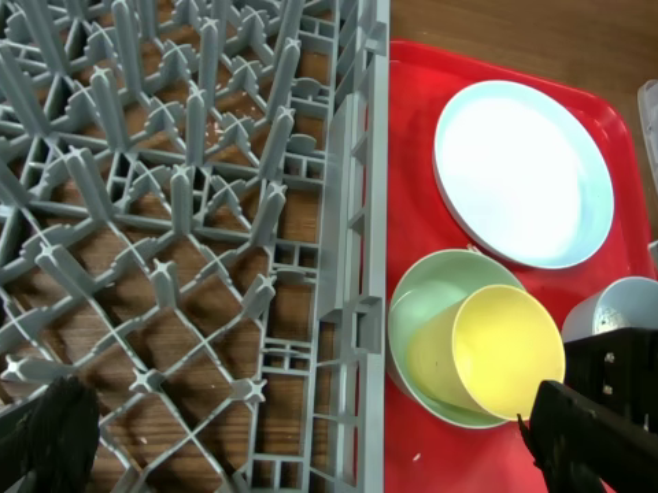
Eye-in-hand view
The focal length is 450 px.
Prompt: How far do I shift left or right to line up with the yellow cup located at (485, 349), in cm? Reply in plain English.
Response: The off-center distance of the yellow cup located at (485, 349) from the gripper centerline is 12.0 cm to the right.

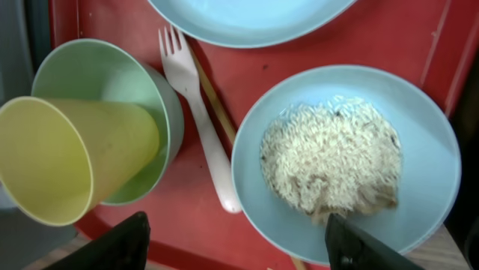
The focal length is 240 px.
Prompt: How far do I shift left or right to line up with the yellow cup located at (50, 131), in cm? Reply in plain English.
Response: The off-center distance of the yellow cup located at (50, 131) from the gripper centerline is 12.1 cm to the left.

